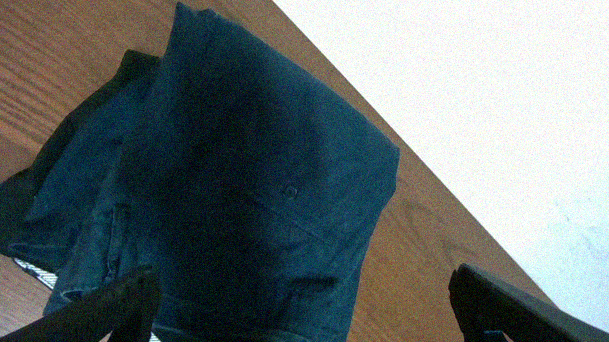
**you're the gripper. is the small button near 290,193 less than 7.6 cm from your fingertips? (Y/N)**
N.

